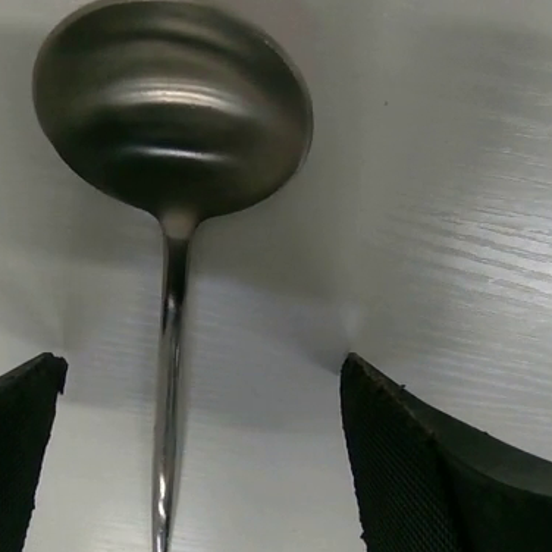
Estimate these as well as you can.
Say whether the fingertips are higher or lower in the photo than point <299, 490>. The fingertips are higher in the photo.
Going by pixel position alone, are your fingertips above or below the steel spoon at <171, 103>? In the frame, the fingertips are below the steel spoon at <171, 103>.
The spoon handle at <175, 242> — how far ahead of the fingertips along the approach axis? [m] Roughly 0.008 metres ahead of the tips.
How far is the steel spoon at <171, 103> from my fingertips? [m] Around 0.072 metres, I'd say.
